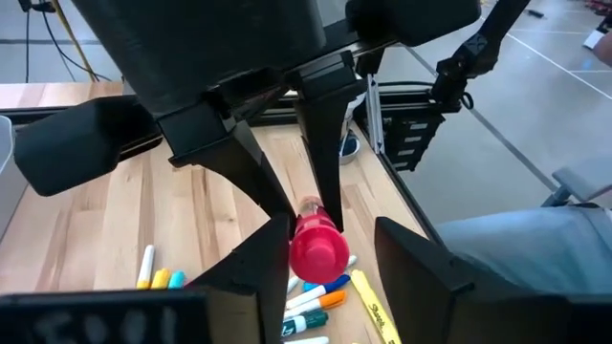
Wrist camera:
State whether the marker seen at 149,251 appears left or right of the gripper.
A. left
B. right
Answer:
A
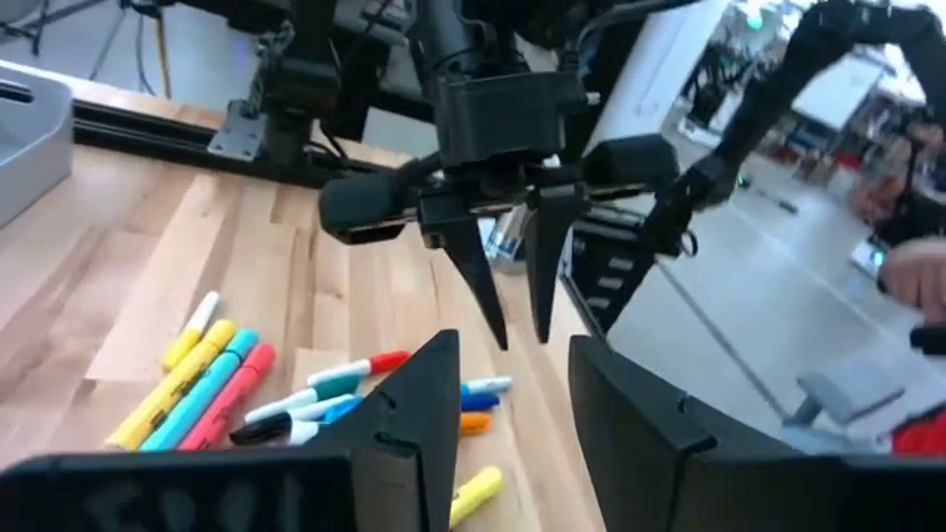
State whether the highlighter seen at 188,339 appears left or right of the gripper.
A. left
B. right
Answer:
A
